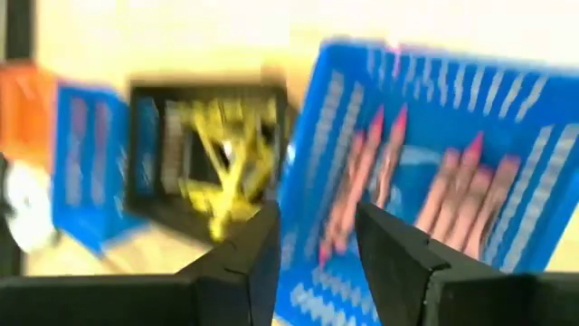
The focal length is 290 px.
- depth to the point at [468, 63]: 117 millimeters
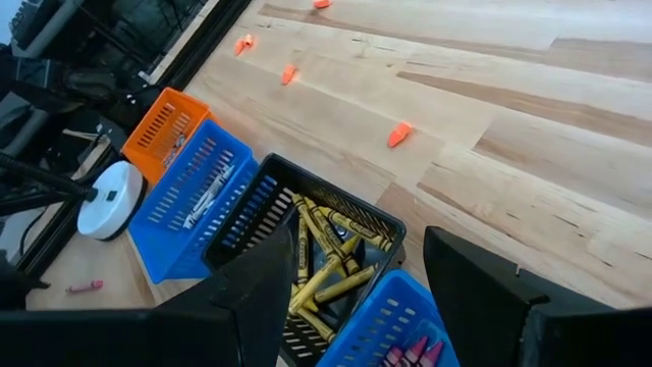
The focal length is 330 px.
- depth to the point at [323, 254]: 287 millimeters
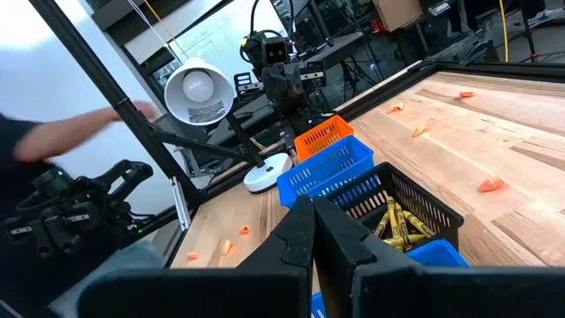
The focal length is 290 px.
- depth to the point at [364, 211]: 380 millimeters
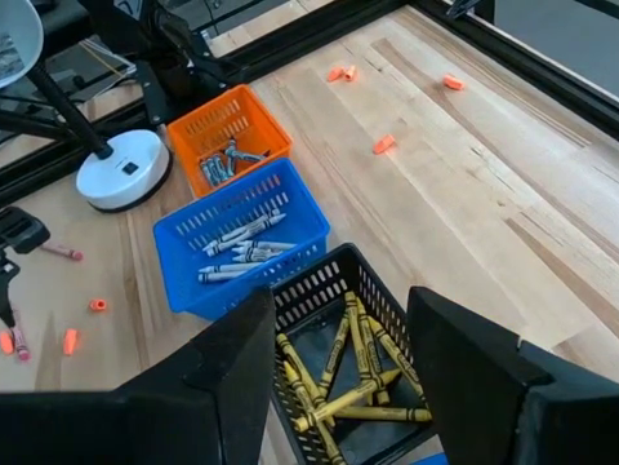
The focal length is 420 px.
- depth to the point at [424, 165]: 445 millimeters
